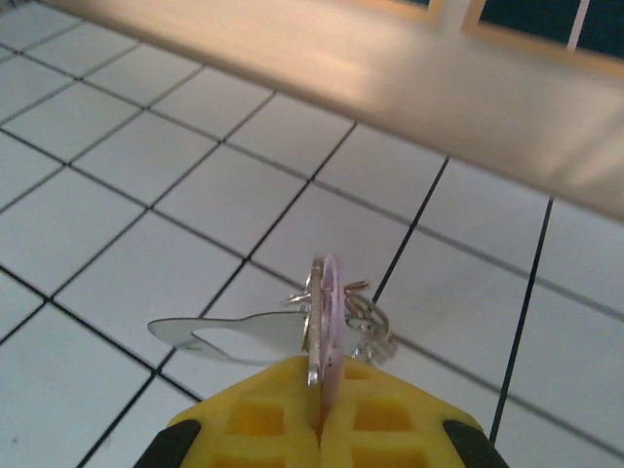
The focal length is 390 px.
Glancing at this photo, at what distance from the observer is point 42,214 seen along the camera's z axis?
0.314 m

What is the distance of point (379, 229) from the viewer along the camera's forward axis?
321mm

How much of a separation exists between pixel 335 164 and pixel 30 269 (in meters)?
0.263

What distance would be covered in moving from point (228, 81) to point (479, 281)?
0.339m

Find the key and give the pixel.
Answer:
[328, 297]

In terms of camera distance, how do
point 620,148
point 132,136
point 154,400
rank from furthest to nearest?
1. point 132,136
2. point 620,148
3. point 154,400

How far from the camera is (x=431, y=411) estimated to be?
65 millimetres

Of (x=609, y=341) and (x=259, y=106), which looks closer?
(x=609, y=341)

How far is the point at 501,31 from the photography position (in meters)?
0.307

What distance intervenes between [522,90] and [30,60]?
528 mm

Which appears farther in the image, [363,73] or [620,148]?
[363,73]

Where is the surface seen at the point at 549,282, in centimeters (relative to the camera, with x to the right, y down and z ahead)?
(18.5, 3.4, 29.8)

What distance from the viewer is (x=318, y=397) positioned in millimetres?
69

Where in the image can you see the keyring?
[243,327]

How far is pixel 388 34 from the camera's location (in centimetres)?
35.2

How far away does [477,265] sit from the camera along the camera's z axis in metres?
0.304

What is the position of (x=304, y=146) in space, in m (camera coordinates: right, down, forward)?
(-0.007, -0.089, 0.378)

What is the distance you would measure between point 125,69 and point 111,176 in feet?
0.580

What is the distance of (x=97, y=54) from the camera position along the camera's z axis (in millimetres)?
460
